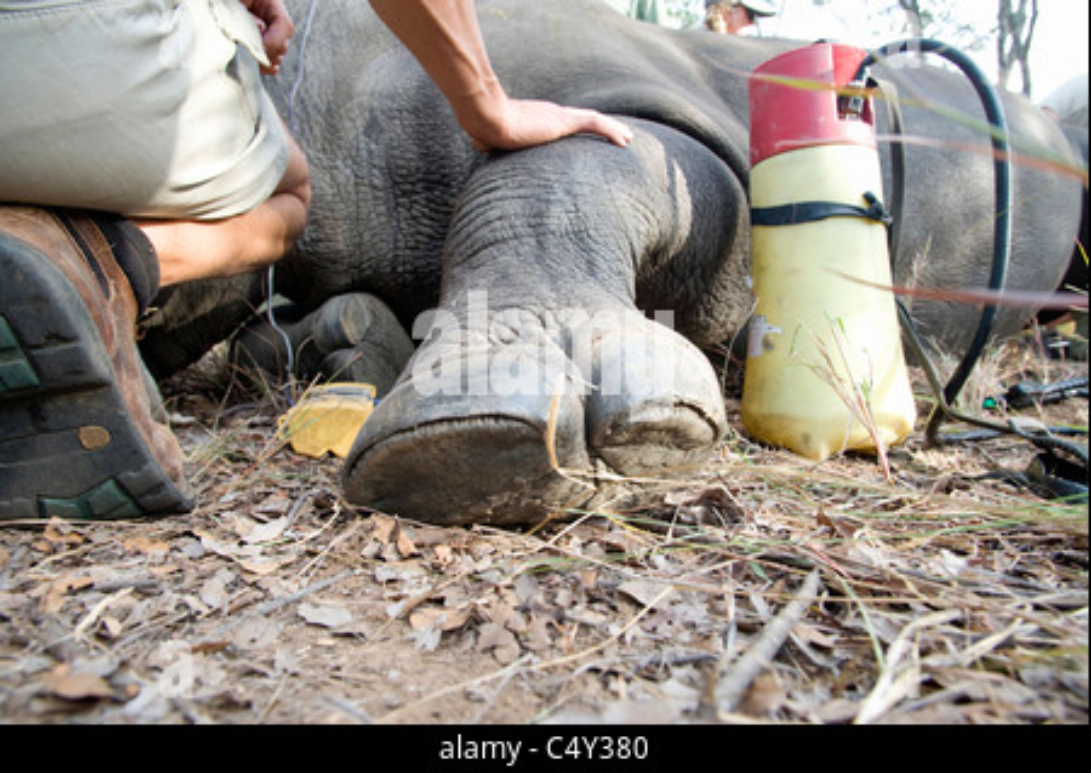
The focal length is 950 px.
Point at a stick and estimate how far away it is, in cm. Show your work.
Pixel: (762, 648)
Edges: (716, 708), (818, 575)
Size in the image = √((818 - 716)² + (708 - 575)²) = 168 px
Real size ≈ 8.5 cm
Distance = focal length × real size / size in the image = 950 × 8.5 / 168 = 48.1 cm
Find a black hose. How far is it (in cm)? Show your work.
Pixel: (997, 204)
Edges: (934, 432), (954, 49)
Size in the image = √((954 - 934)² + (432 - 49)²) = 384 px
Real size ≈ 36.6 cm
Distance = focal length × real size / size in the image = 950 × 36.6 / 384 = 90.5 cm
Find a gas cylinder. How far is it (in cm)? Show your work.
Pixel: (820, 262)
Edges: (806, 49), (830, 451)
Size in the image = √((830 - 806)² + (451 - 49)²) = 403 px
Real size ≈ 39.6 cm
Distance = focal length × real size / size in the image = 950 × 39.6 / 403 = 93.3 cm
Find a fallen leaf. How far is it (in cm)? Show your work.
Pixel: (76, 684)
Edges: (42, 679), (112, 691)
Size in the image = √((112 - 42)² + (691 - 679)²) = 71 px
Real size ≈ 3.5 cm
Distance = focal length × real size / size in the image = 950 × 3.5 / 71 = 46.8 cm
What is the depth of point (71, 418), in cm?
64.1
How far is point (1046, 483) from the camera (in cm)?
76.1
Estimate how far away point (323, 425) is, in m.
0.89
